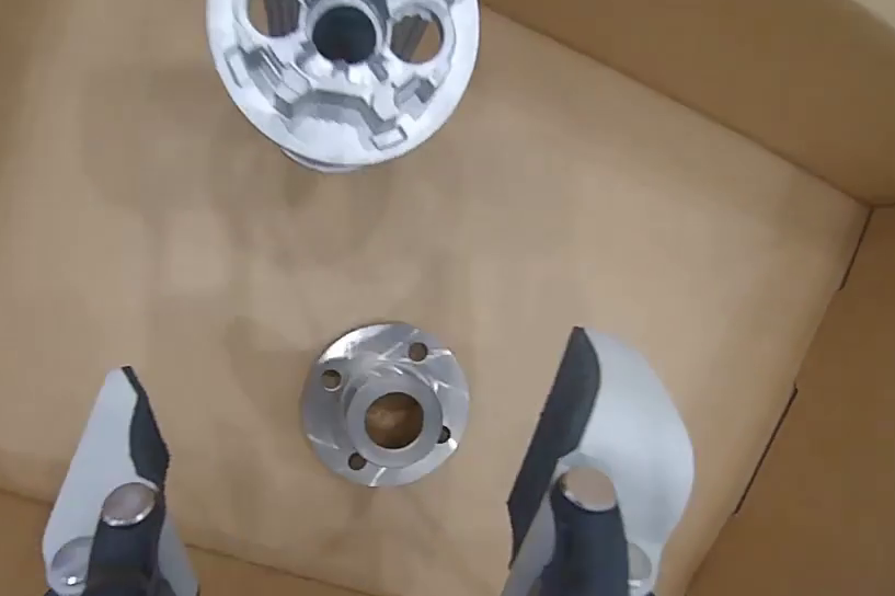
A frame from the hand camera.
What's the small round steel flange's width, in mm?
56

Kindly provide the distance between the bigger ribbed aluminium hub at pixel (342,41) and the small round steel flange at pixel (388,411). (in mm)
117

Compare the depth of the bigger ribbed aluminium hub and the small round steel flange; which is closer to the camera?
bigger ribbed aluminium hub

